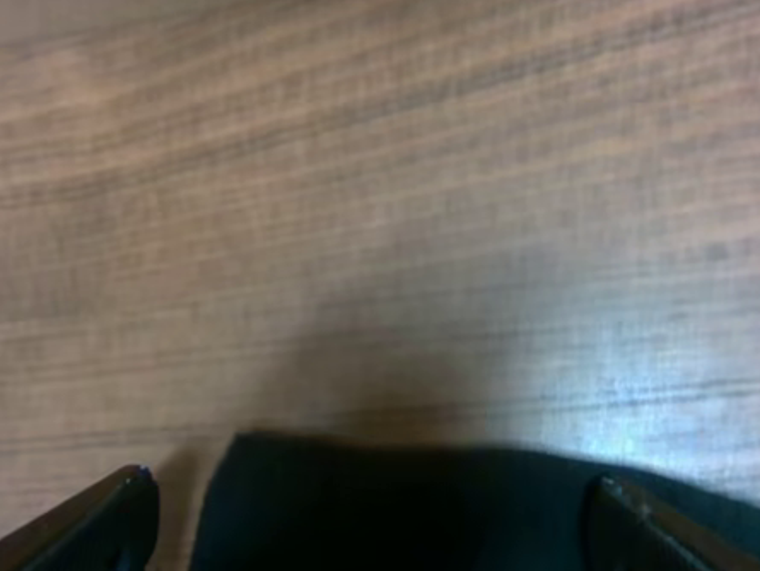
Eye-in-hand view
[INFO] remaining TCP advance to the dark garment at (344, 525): 0.006 metres
